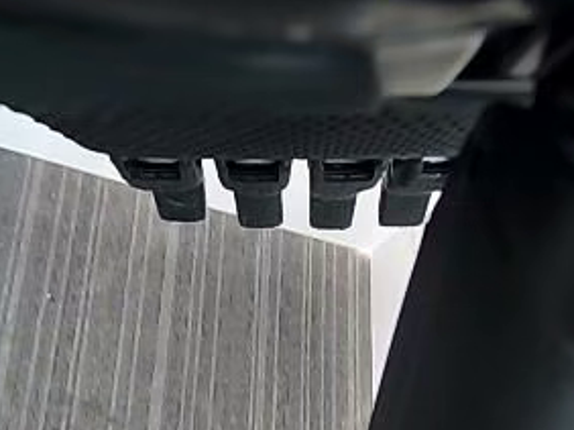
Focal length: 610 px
From the spot at pixel 300,325, how far is the spot at pixel 82,270, in centimeters? A rough figure will do. Digits only. Answer: 27
Give the depth of the spot at pixel 51,343 relative to the camera. (Unit: centimeters) A rough figure will do. Digits only. Answer: 61
What's the distance to the spot at pixel 446,123 from the camera position, in centimeters? A rough figure will do. Digits only. Answer: 7
Which of the spot at pixel 55,247 and the spot at pixel 422,388 is the camera farther from? Answer: spot at pixel 55,247
Taking depth into account, what's the distance between the spot at pixel 55,247 and the spot at pixel 446,123, in centimeters? A rough figure will do. Digits only. Answer: 64
Please tell me the depth of the spot at pixel 112,80 as seen from the camera. (Unit: centimeters) A rough figure will do. Digits only. Answer: 6
